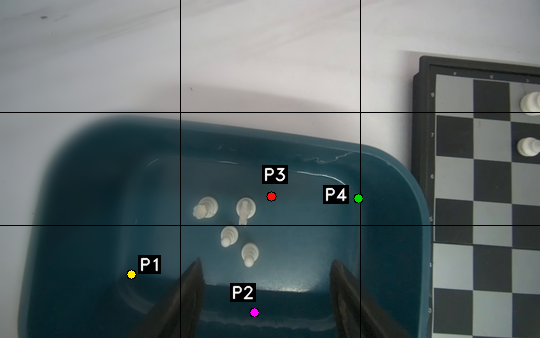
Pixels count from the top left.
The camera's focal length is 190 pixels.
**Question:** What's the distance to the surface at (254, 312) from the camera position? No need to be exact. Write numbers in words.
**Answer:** seventeen centimetres

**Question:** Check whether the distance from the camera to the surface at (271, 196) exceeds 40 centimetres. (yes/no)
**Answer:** no

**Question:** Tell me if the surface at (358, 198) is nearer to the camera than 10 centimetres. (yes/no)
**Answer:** no

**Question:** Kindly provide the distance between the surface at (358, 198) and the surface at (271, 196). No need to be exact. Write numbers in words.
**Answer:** eight centimetres

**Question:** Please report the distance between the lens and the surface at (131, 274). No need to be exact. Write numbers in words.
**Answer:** seventeen centimetres

